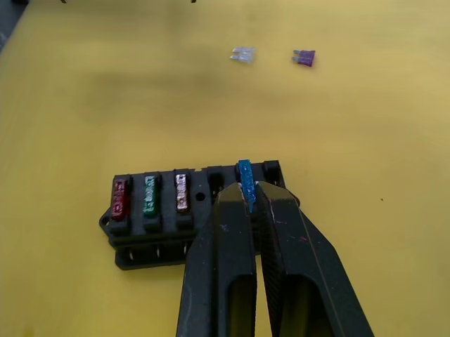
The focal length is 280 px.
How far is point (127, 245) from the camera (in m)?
0.13
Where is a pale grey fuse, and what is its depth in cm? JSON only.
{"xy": [242, 54], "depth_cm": 23.6}
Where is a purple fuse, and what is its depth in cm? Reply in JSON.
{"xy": [304, 57], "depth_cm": 23.3}
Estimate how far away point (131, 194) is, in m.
0.14
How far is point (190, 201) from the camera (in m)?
0.14
